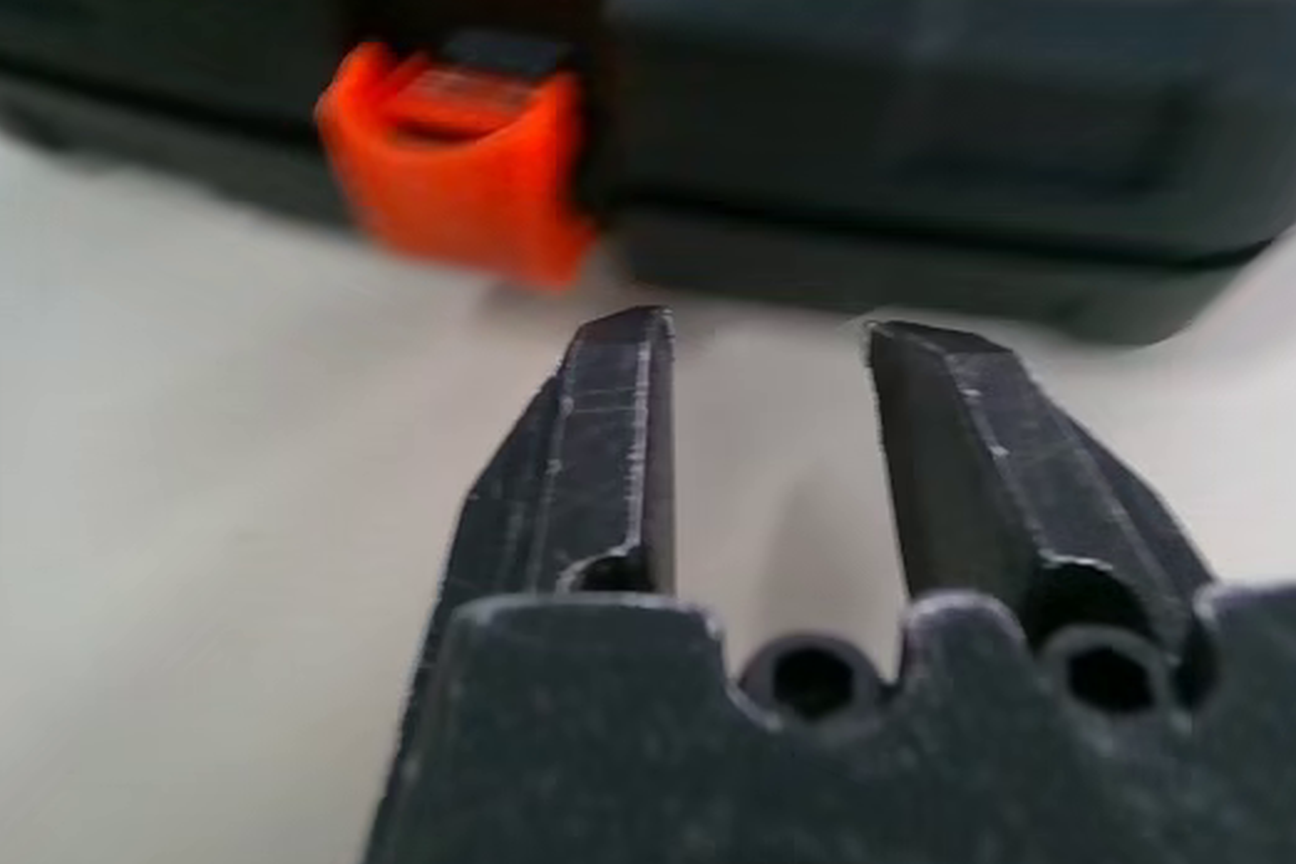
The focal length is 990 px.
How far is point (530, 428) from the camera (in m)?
0.08
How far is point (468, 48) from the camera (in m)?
0.13
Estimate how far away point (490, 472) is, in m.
0.07
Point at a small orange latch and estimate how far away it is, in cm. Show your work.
Location: (453, 157)
Opposite edges: (325, 146), (568, 181)
Apparent span = √((568 - 325)² + (181 - 146)²) = 246 px
Physical span ≈ 3.2 cm
Distance from the camera = focal length × physical span / apparent span = 990 × 3.2 / 246 = 12.9 cm
